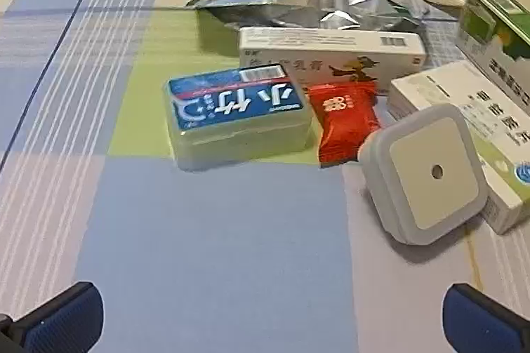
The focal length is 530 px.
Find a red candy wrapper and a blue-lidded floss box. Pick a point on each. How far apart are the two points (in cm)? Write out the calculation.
Red candy wrapper: pixel (345, 107), depth ≈ 32.2 cm
Blue-lidded floss box: pixel (239, 114), depth ≈ 30.2 cm
Difference in the image plane ≈ 6.4 cm
Depth difference = 32.2 - 30.2 = 2.0 cm
Straight-line distance = √(difference in the image plane² + depth difference²) = √(6.4² + 2.0²) = 6.7 cm
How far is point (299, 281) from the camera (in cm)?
26.6
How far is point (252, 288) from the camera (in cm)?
26.2
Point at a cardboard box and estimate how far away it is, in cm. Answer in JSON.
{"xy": [528, 170], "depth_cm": 28.7}
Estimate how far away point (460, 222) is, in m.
0.270
